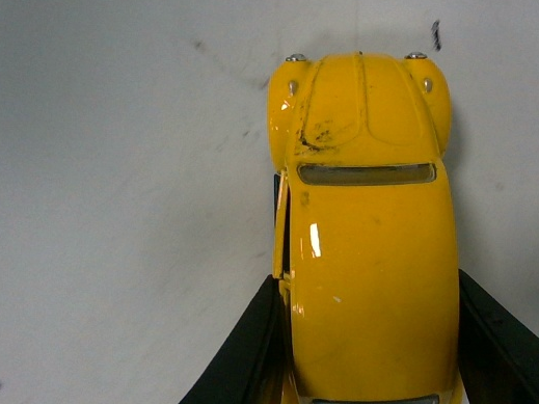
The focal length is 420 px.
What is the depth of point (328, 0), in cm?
12.7
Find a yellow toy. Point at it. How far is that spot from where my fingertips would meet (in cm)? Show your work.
Where the fingertips would meet: pixel (345, 285), depth ≈ 10.0 cm
Yellow toy: pixel (367, 256), depth ≈ 7.9 cm
Forward = object depth − fingertip depth = 7.9 − 10.0 = -2.1 cm
Right of the fingertips ≈ 0.2 cm
Down from the fingertips ≈ -1.0 cm
Total distance = √(forward² + right² + down²) = √((-2.1)² + 0.2² + (-1.0)²) = 2.3 cm
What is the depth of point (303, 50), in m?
0.124
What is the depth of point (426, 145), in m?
0.091
